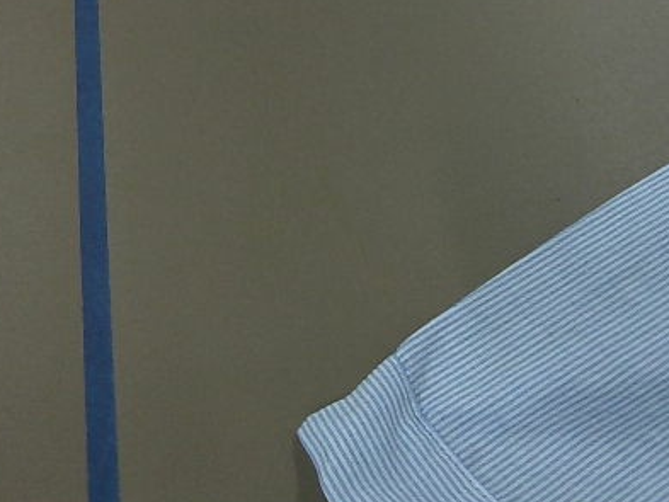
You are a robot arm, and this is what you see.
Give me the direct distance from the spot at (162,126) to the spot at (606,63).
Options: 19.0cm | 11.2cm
19.0cm
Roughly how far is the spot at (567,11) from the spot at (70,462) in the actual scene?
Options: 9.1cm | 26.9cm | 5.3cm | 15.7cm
26.9cm
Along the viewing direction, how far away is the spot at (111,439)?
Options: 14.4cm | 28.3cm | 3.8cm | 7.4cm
28.3cm
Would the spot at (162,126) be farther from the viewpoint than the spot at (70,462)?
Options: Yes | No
Yes
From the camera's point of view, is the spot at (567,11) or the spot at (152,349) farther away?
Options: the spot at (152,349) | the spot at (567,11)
the spot at (567,11)
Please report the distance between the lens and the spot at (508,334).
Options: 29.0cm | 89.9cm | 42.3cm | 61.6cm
29.0cm
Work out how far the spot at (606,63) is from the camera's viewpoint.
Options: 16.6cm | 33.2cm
33.2cm
